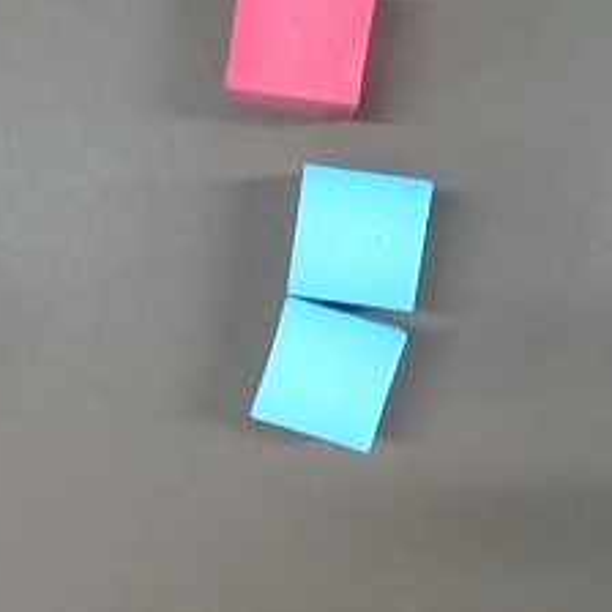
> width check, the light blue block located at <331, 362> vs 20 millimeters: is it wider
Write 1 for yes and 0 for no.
1
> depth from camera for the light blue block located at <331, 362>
502 millimeters
